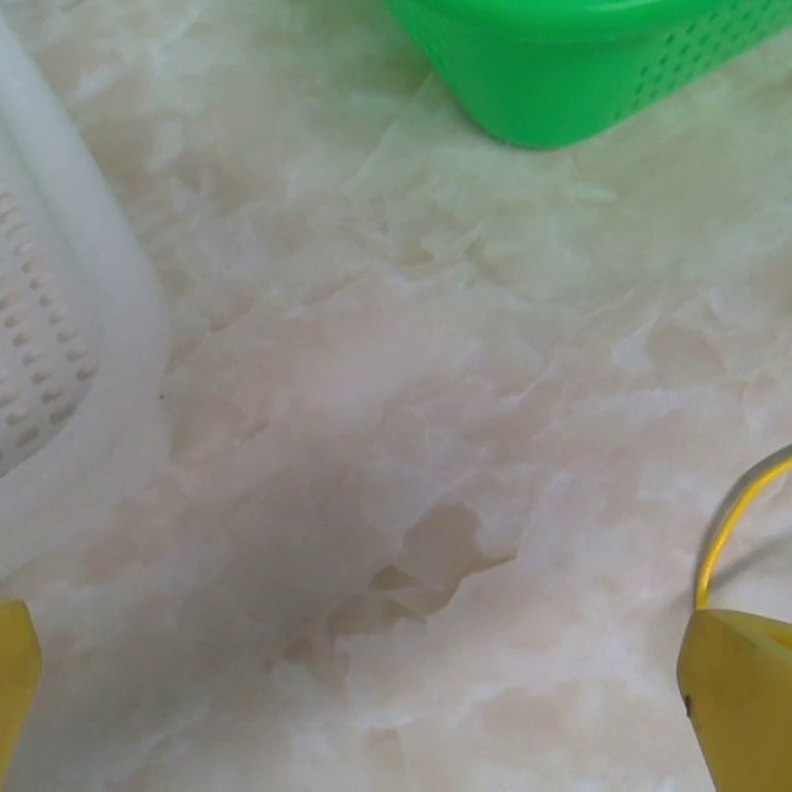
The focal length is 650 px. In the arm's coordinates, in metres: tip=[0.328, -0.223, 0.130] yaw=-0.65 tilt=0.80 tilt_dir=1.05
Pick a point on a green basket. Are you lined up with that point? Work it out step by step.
Green basket: at (548, 73)
Spot straight below the gripper: (402, 634)
Offset right in the picture ≈ 0.050 m
Offset up in the picture ≈ 0.156 m
Picture right, in the arm's axes = (cos(yaw), sin(yaw)) = (cos(-0.65), sin(-0.65)) = (0.796, -0.605)
Picture up, in the arm's axes = (-sin(yaw), cos(yaw)) = (0.605, 0.796)
Move = offset right × picture right + offset up × picture up = 0.050 × (0.796, -0.605) + 0.156 × (0.605, 0.796) = (0.134, 0.094) m
Target = tip + move = (0.328, -0.223) + (0.134, 0.094) = (0.462, -0.129) m
Distance to move = √(0.134² + 0.094²) = 0.164 m
Lined up (within 0.02 m)? 0.164 ≥ 0.02, so no
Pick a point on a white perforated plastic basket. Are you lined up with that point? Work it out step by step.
White perforated plastic basket: at (2, 329)
Spot straight below the gripper: (402, 634)
Offset right in the picture ≈ -0.154 m
Offset up in the picture ≈ 0.110 m
Picture right, in the arm's axes = (cos(yaw), sin(yaw)) = (cos(-0.65), sin(-0.65)) = (0.796, -0.605)
Picture up, in the arm's axes = (-sin(yaw), cos(yaw)) = (0.605, 0.796)
Move = offset right × picture right + offset up × picture up = -0.154 × (0.796, -0.605) + 0.110 × (0.605, 0.796) = (-0.056, 0.181) m
Target = tip + move = (0.328, -0.223) + (-0.056, 0.181) = (0.272, -0.042) m
Distance to move = √((-0.056)² + 0.181²) = 0.189 m
Lined up (within 0.02 m)? 0.189 ≥ 0.02, so no
